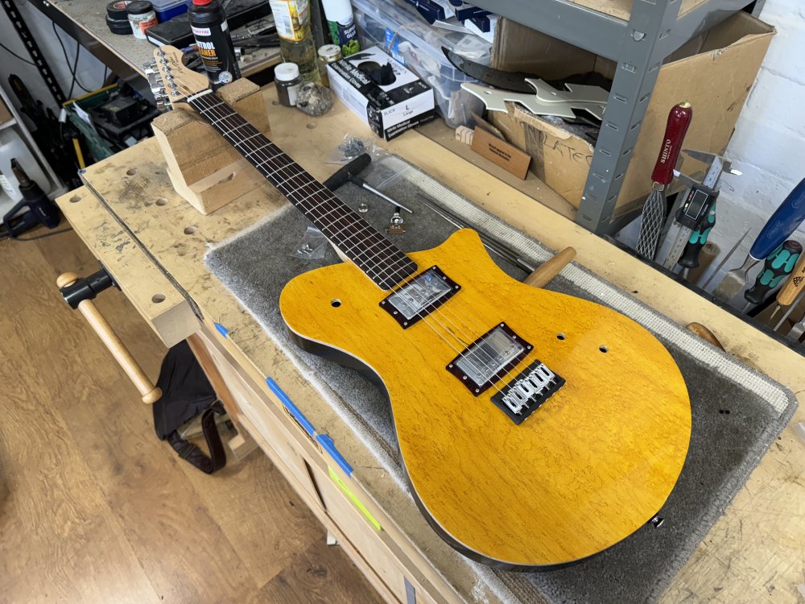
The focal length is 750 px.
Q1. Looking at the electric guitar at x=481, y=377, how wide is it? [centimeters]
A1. Close to 28.5 centimeters.

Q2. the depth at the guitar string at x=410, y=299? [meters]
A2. Somewhere near 1.017 meters.

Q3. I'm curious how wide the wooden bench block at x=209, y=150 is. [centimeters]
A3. Roughly 20.4 centimeters.

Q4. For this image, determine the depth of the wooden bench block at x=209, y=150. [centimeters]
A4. 122.2 centimeters.

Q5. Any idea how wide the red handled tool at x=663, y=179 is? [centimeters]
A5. 2.7 centimeters wide.

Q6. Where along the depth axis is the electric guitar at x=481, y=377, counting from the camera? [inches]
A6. Depth: 36.9 inches.

